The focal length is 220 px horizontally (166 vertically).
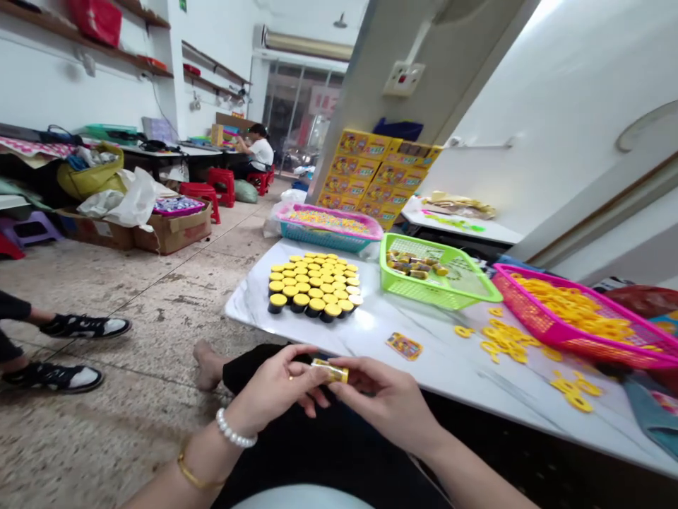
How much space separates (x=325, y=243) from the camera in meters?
0.723

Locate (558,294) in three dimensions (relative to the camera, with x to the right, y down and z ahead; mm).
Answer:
(627, 157, 819)

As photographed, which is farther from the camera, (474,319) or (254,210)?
(254,210)

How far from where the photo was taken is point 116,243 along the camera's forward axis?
122.7 cm

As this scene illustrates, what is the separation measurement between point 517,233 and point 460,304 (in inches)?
61.86

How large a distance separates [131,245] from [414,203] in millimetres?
1979

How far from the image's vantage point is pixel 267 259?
574 mm

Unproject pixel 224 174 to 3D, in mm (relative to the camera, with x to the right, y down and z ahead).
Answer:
(-1232, -1143, 2169)

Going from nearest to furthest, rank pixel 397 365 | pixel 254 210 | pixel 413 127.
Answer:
1. pixel 397 365
2. pixel 413 127
3. pixel 254 210

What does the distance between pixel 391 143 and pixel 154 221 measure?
140.2 cm

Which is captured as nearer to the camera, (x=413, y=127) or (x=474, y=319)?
(x=474, y=319)

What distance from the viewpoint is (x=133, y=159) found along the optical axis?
147.3cm

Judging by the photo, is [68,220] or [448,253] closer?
[448,253]

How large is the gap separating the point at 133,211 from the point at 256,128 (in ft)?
8.383

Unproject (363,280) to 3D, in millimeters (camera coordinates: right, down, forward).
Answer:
(57, 94, 632)

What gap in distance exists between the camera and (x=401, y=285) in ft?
1.998

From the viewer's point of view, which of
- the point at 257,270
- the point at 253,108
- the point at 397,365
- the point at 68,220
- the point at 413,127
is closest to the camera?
the point at 397,365

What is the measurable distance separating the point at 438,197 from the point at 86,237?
9.013ft

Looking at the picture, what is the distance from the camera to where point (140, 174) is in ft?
3.302

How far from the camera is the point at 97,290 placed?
38.04 inches

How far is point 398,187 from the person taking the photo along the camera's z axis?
0.868 m

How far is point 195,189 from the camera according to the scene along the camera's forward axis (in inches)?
64.92

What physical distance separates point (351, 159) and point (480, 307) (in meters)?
0.718
